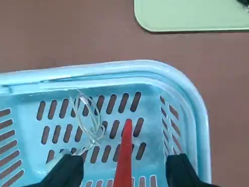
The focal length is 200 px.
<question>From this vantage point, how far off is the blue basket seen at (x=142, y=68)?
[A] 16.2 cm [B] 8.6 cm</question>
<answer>[A]</answer>
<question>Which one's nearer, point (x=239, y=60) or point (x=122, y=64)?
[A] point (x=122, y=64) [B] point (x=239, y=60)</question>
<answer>[A]</answer>
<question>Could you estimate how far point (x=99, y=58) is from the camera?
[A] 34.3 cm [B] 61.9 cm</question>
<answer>[A]</answer>
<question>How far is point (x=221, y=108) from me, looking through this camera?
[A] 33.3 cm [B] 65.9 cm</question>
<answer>[A]</answer>
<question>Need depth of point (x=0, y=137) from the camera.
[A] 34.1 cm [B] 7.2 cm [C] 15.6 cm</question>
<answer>[A]</answer>
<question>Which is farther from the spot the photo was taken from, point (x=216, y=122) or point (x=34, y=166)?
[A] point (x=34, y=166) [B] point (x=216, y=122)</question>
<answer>[A]</answer>
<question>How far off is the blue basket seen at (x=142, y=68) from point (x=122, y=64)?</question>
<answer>1.7 cm</answer>
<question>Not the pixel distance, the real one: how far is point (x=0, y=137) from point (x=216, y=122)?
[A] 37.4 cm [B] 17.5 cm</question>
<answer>[A]</answer>
